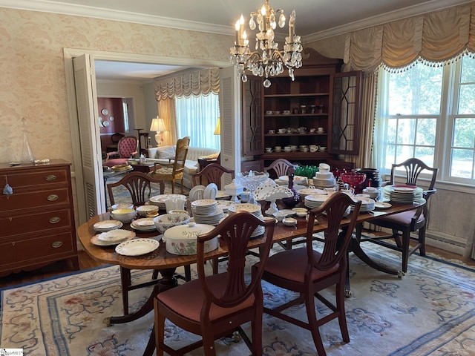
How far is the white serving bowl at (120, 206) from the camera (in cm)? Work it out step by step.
Edges: (110, 207), (133, 205)
Physical size ≈ 16.5 cm
Size in pixels = √((133 − 110)² + (207 − 205)²) = 23 px
Focal length ≈ 350 px
Depth = focal length × physical size ÷ size in pixels = 350 × 16.5 ÷ 23 = 251.1 cm
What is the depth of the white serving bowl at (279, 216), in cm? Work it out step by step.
Edges: (275, 219), (283, 211)
Physical size ≈ 7.4 cm
Size in pixels = √((283 − 275)² + (219 − 211)²) = 11 px
Depth = focal length × physical size ÷ size in pixels = 350 × 7.4 ÷ 11 = 235.5 cm
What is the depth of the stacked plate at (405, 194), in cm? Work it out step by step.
Edges: (382, 194), (422, 194)
Physical size ≈ 32.6 cm
Size in pixels = 422 − 382 = 40 px
Depth = focal length × physical size ÷ size in pixels = 350 × 32.6 ÷ 40 = 285.2 cm
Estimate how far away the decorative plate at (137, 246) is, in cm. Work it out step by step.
Edges: (115, 250), (159, 243)
Physical size ≈ 23.7 cm
Size in pixels = √((159 − 115)² + (250 − 243)²) = 45 px
Depth = focal length × physical size ÷ size in pixels = 350 × 23.7 ÷ 45 = 184.3 cm
